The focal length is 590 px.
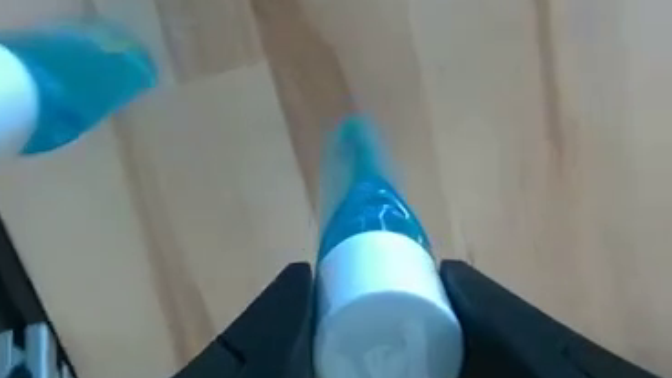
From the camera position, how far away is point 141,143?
0.182 m

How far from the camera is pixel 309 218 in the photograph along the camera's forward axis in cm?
19.3

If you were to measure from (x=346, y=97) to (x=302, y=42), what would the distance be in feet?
0.068

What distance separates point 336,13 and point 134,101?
6.5 cm

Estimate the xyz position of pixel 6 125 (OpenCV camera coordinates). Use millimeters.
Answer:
(-53, -10, 95)

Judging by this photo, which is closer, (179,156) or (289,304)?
(289,304)

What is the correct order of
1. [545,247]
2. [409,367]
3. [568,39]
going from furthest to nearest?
[545,247], [568,39], [409,367]

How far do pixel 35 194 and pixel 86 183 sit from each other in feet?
0.055

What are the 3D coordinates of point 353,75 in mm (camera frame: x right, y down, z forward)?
(5, -34, 178)

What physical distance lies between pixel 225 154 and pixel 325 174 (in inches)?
1.29

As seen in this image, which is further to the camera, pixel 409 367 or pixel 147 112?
pixel 147 112

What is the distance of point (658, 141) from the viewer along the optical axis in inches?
7.53

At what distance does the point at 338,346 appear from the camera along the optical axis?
0.267 feet

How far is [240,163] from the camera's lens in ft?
0.608

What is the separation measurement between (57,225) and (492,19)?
0.149 metres

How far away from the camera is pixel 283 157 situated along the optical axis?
0.186m

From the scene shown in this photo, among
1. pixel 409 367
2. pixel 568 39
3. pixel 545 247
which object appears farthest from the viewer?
pixel 545 247

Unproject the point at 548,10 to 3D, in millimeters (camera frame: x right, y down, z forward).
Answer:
(63, -53, 175)

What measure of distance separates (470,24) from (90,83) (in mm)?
107

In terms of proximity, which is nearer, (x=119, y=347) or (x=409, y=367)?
(x=409, y=367)

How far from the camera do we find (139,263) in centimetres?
19.5

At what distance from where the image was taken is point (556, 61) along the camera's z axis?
180 millimetres

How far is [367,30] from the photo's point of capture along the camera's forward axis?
174 millimetres
